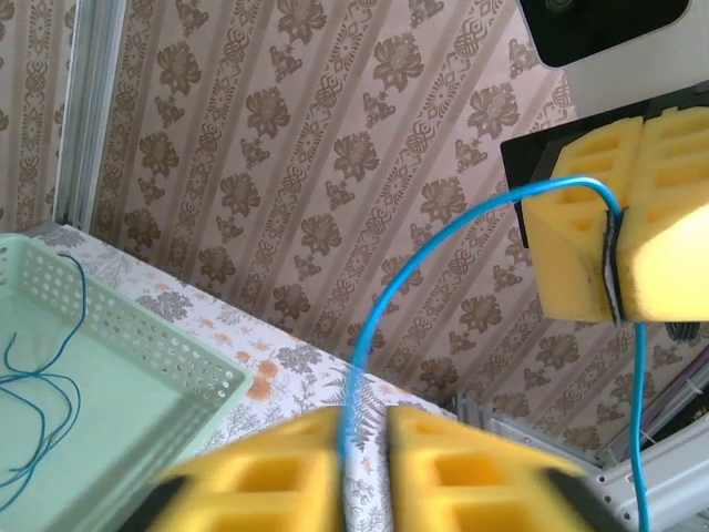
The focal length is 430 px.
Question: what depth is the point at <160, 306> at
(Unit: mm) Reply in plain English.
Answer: From the viewpoint of this photo, the point at <160, 306> is 622mm away.

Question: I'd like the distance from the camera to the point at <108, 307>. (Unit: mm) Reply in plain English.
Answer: The distance from the camera to the point at <108, 307> is 496mm.

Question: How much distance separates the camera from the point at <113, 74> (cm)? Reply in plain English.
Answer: The point at <113, 74> appears at a camera distance of 63cm.

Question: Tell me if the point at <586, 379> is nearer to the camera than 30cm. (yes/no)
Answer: no

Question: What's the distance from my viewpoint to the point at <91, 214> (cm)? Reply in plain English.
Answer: The camera is separated from the point at <91, 214> by 73cm.

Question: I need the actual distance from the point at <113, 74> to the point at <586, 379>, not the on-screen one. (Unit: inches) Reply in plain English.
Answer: In the real scene, the point at <113, 74> and the point at <586, 379> are separated by 34in, point to point.

